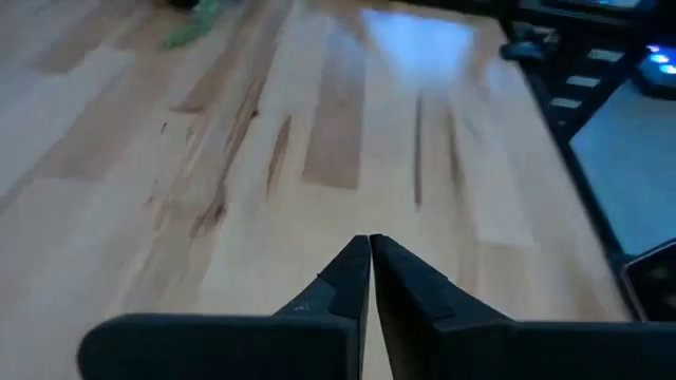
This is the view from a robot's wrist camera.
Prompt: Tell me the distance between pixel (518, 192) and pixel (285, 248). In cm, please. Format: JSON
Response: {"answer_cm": 20.9}

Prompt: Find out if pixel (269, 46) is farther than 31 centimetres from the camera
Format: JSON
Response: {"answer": true}

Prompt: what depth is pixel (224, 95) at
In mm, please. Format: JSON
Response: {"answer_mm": 335}

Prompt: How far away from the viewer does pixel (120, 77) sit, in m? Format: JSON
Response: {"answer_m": 0.331}

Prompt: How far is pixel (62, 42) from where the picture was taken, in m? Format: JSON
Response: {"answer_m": 0.355}

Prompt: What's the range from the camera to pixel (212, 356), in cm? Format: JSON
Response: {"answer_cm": 3.6}

